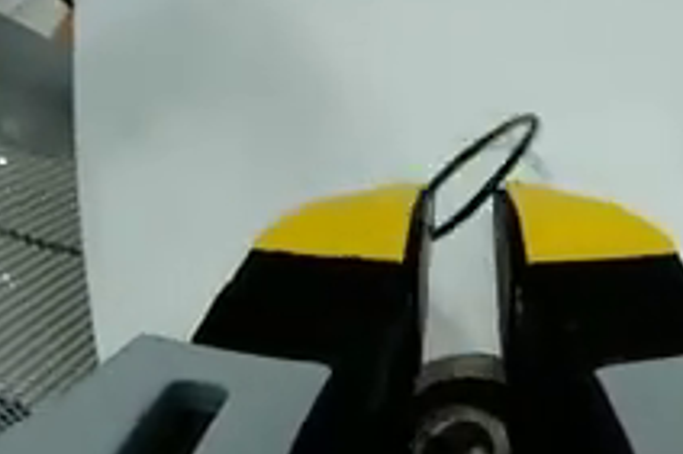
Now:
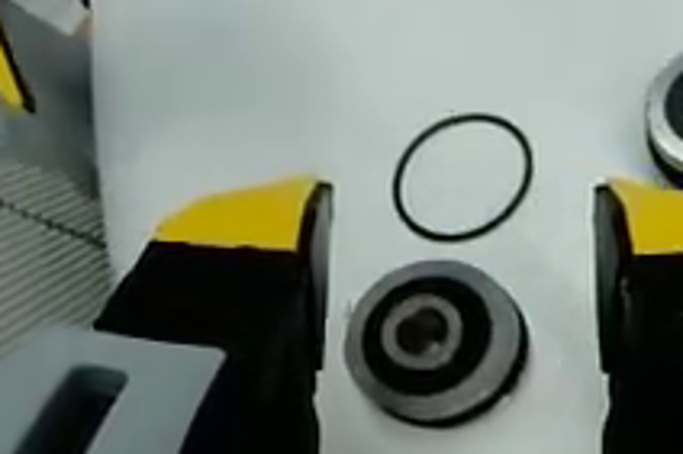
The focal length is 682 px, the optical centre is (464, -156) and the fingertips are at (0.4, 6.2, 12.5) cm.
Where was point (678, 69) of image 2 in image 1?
out of view
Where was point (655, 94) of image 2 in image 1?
out of view
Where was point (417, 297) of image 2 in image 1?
[450, 400]
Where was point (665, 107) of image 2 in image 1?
out of view
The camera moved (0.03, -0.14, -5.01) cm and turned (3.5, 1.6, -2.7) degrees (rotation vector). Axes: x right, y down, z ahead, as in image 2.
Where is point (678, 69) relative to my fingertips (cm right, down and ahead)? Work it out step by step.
Same point in image 1: out of view, so can't triangulate
Depth by eye ≈ 17.0 cm
Right of the camera ≈ 5.8 cm
Down from the camera ≈ 6.0 cm
Offset = (right, down, depth) - fingertips = (5.8, 6.0, 17.0) - (0.4, 6.2, 12.5) = (5.4, -0.2, 4.5) cm
If I closed now, would that point be between the fingertips? no
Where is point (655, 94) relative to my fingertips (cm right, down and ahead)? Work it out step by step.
Same point in image 1: out of view, so can't triangulate
Depth by eye ≈ 16.6 cm
Right of the camera ≈ 5.0 cm
Down from the camera ≈ 6.6 cm
Offset = (right, down, depth) - fingertips = (5.0, 6.6, 16.6) - (0.4, 6.2, 12.5) = (4.6, 0.4, 4.1) cm
If I closed now, would that point be between the fingertips? no
